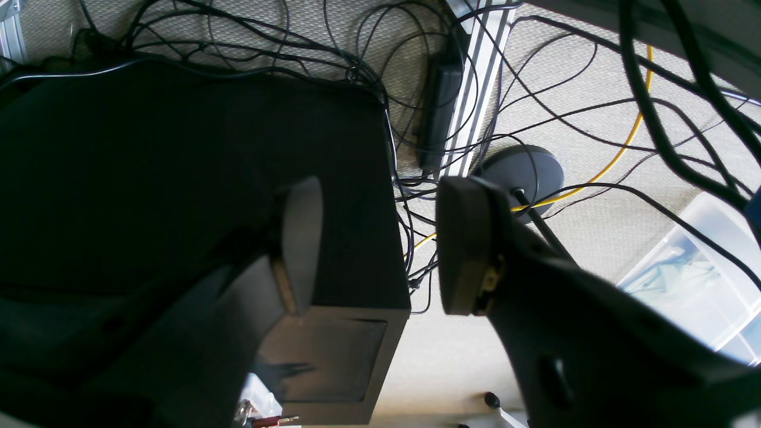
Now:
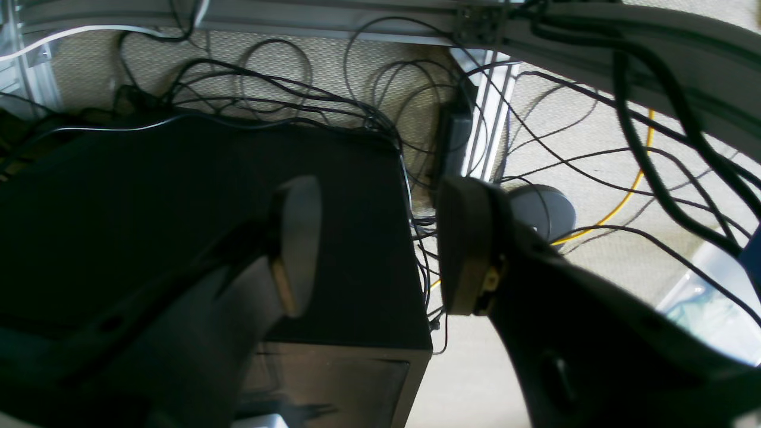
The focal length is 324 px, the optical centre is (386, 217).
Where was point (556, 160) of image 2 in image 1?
[549, 116]
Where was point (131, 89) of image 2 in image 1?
[89, 33]
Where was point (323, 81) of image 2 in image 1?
[301, 25]
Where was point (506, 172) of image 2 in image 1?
[496, 131]
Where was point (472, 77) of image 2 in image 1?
[464, 24]
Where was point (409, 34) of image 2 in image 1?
out of view
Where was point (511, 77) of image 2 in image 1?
[506, 24]
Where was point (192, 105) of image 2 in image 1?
[155, 50]
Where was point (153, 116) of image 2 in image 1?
[113, 62]
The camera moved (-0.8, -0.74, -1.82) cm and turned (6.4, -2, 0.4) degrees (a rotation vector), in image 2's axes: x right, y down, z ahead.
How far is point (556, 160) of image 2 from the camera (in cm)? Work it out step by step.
In image 1: (549, 116)
Lens distortion: small
Corrected for the turn = (549, 116) rotated by (-6.4, 2, -0.4) degrees = (558, 152)
Shift in y = 152 - 160 = -8 px, too small to triangulate
Depth by eye ≈ 68.0 cm
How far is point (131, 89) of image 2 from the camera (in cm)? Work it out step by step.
In image 1: (89, 33)
Lens distortion: small
Corrected for the turn = (89, 33) rotated by (-6.4, 2, -0.4) degrees = (123, 85)
Shift in x = 123 - 131 = -8 px, too small to triangulate
Depth by eye ≈ 58.4 cm
